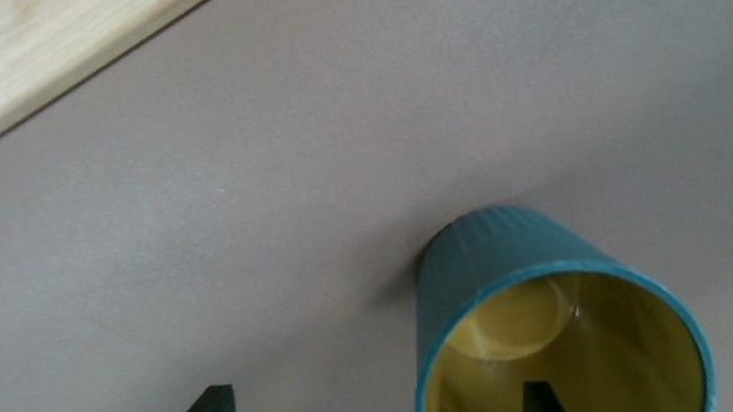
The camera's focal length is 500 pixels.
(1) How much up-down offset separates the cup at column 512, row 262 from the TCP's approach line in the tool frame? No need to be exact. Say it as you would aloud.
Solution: five centimetres up
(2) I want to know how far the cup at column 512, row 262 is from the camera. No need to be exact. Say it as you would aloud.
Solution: fourteen centimetres
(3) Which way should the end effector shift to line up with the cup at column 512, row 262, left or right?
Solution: right
